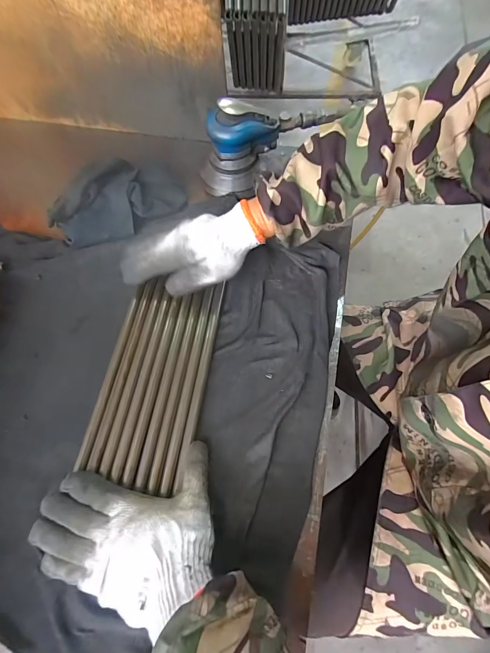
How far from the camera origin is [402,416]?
338 mm

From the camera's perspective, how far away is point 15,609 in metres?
0.290

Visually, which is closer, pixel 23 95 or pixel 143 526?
pixel 143 526

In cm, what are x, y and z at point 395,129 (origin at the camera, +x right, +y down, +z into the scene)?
(14.5, -19.1, 28.8)

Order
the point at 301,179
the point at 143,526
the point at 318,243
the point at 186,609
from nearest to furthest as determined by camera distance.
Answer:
1. the point at 186,609
2. the point at 143,526
3. the point at 301,179
4. the point at 318,243

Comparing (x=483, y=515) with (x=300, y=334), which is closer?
(x=483, y=515)

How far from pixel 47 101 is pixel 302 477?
2.434ft

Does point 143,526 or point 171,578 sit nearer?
point 171,578

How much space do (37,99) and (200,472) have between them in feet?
2.275

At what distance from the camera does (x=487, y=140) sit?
0.246 m

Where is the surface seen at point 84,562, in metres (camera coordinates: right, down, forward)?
(-0.152, 0.223, 0.282)

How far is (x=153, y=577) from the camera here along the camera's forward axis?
0.824ft

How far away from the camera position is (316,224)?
348mm

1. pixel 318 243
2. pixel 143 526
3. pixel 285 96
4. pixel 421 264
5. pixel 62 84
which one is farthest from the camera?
pixel 285 96

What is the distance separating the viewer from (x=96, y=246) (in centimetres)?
45.0

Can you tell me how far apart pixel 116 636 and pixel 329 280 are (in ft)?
1.471

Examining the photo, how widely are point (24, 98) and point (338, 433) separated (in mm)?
1144

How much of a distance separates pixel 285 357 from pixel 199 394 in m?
0.117

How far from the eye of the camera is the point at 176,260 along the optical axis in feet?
1.190

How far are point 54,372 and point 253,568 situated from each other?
0.329 meters

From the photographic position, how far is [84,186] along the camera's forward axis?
0.438 meters

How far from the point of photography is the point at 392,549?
355mm

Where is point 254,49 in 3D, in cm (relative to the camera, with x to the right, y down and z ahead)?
(3.3, -98.5, 105.8)
